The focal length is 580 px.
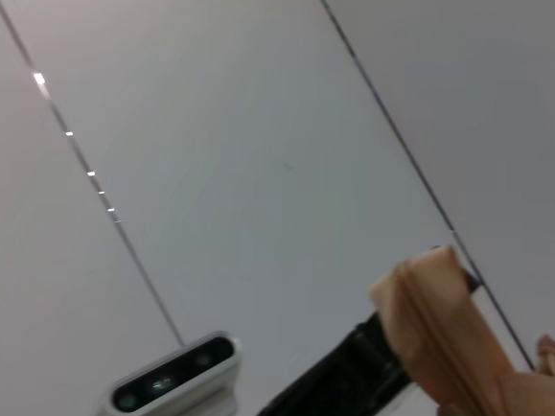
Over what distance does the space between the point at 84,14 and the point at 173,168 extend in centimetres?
24.3

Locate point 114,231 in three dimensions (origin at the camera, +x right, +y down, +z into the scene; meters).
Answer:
(-0.213, 0.031, 0.764)

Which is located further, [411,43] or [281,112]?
[281,112]

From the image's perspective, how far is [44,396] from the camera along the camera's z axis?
0.725 metres

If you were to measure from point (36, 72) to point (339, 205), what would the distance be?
1.457 ft

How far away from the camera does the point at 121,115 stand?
78.9 cm

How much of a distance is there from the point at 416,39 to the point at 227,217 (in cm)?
33.1

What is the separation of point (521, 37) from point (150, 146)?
473mm

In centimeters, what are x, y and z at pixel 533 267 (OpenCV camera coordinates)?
(30.7, 7.2, 69.8)

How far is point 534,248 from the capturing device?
68.0cm

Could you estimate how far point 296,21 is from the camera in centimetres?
84.1

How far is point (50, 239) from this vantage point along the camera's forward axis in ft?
2.468

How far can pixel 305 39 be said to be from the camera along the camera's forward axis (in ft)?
2.752

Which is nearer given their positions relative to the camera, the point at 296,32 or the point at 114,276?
the point at 114,276

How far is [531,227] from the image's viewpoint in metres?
0.667

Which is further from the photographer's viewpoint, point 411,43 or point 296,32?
point 296,32

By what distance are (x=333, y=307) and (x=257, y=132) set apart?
263mm

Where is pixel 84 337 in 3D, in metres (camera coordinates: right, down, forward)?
(-0.242, 0.164, 0.740)

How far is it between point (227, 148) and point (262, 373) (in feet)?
1.004

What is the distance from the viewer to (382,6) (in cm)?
73.4

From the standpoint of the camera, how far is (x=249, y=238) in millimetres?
787
